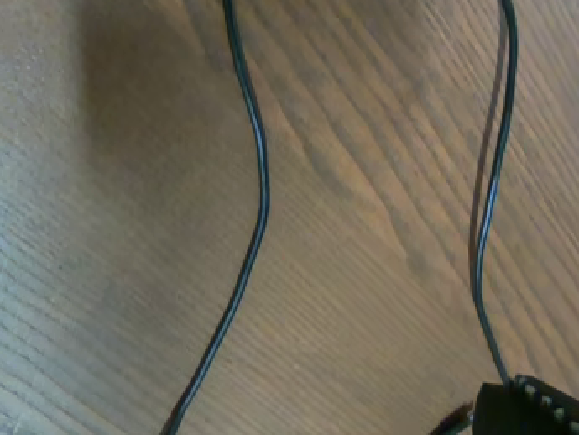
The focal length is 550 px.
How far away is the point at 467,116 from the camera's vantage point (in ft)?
1.03

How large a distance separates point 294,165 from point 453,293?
13.5cm

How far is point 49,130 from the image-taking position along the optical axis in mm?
218

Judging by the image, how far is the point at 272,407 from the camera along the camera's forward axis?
0.976 feet

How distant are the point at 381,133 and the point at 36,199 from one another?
17.3 centimetres

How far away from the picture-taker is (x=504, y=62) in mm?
316

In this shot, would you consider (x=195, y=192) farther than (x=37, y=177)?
Yes

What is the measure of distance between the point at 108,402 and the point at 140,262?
2.78 inches

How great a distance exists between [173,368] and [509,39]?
10.00 inches

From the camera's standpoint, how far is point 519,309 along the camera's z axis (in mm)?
364

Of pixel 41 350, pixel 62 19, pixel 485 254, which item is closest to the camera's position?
pixel 62 19

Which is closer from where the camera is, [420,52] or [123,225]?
[123,225]

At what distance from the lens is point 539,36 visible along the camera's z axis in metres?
0.32

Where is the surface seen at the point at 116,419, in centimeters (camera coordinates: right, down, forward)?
(-8.5, 9.8, 25.8)

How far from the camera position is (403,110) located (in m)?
0.29

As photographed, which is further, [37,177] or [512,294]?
[512,294]

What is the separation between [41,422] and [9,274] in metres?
0.07

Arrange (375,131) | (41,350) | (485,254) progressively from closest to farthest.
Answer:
1. (41,350)
2. (375,131)
3. (485,254)

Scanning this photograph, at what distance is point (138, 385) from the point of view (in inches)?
10.22

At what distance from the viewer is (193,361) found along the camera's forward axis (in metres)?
0.27

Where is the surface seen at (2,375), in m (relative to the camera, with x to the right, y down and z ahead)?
(-0.128, 0.070, 0.230)

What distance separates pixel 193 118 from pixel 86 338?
0.369 feet

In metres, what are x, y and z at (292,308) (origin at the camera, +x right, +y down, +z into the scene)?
(0.001, 0.048, 0.289)
